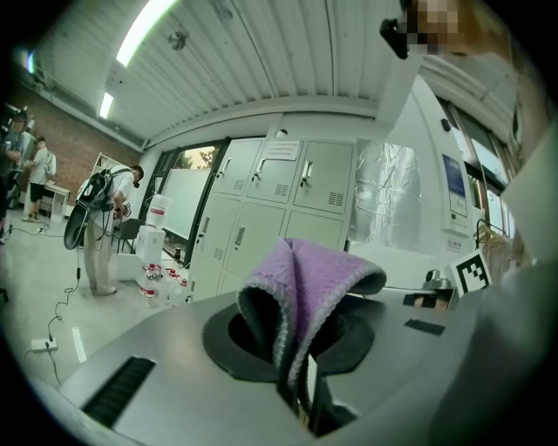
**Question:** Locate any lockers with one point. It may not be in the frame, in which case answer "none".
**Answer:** 269,196

